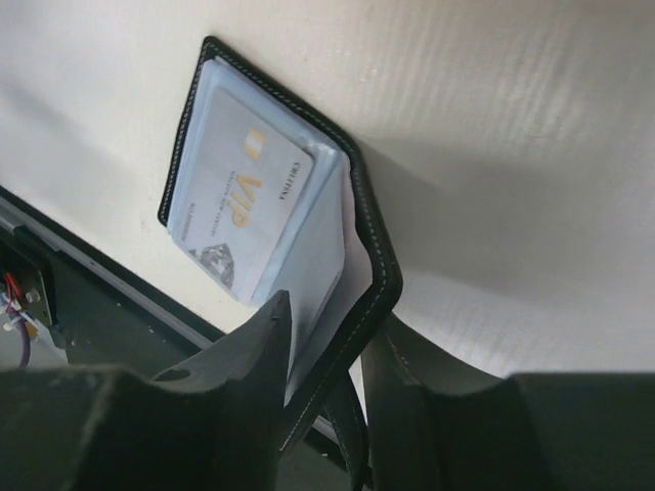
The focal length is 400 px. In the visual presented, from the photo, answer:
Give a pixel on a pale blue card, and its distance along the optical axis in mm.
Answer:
(241, 210), 179 mm

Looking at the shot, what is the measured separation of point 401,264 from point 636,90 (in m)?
0.09

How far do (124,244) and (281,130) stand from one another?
172mm

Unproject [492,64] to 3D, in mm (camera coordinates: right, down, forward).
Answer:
(48, -55, 116)

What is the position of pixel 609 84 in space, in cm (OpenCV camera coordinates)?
(7.3, -4.3, 10.3)

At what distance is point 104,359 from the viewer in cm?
34.2

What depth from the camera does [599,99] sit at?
0.345ft

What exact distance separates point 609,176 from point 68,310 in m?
0.40

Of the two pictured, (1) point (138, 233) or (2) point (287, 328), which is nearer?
(2) point (287, 328)

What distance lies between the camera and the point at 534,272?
128 millimetres

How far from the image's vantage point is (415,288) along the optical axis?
6.10 inches

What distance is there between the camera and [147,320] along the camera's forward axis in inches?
11.24

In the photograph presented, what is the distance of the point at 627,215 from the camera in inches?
4.32

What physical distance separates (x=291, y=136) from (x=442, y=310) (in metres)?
0.09

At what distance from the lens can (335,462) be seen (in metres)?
0.22

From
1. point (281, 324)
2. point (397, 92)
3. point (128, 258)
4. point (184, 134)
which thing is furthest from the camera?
point (128, 258)

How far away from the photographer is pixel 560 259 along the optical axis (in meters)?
0.12

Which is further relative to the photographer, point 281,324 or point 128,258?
point 128,258
